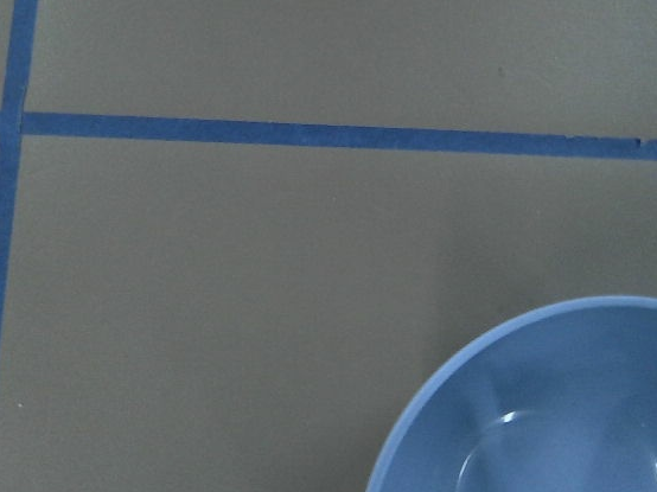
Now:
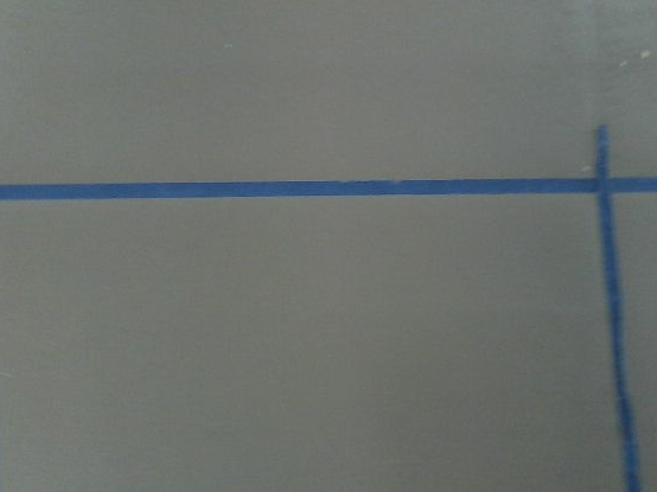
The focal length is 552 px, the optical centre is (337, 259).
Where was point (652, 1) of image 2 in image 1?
out of view
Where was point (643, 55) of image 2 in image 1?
out of view
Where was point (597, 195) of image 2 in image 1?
out of view
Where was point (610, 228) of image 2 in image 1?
out of view
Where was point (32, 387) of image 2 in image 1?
out of view
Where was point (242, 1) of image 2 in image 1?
out of view
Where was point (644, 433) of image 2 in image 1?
out of view
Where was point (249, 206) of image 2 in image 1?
[254, 158]
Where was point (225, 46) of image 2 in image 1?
out of view
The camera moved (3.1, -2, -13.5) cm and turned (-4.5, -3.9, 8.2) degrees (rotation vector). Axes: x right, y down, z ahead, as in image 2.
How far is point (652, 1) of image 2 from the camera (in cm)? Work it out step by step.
In image 1: out of view, so can't triangulate
Estimated depth ≈ 35.2 cm
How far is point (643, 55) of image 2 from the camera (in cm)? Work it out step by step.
In image 1: out of view, so can't triangulate
Estimated depth ≈ 35.2 cm
